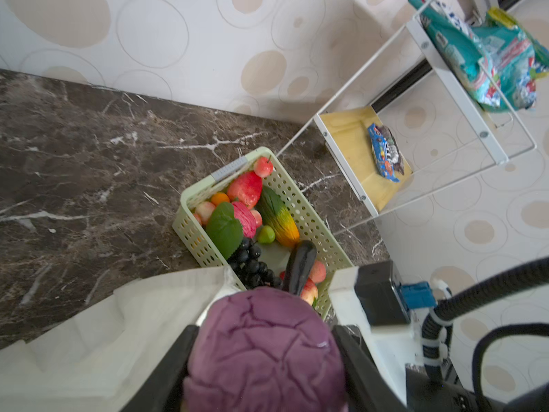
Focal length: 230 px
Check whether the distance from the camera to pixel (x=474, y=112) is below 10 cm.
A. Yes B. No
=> B
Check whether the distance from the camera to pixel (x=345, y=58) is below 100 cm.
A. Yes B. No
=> A
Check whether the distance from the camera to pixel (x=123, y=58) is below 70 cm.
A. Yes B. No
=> A
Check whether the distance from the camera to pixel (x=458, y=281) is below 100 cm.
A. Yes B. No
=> A
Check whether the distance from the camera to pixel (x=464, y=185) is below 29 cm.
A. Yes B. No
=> B
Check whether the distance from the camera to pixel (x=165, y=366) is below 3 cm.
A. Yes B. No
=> B
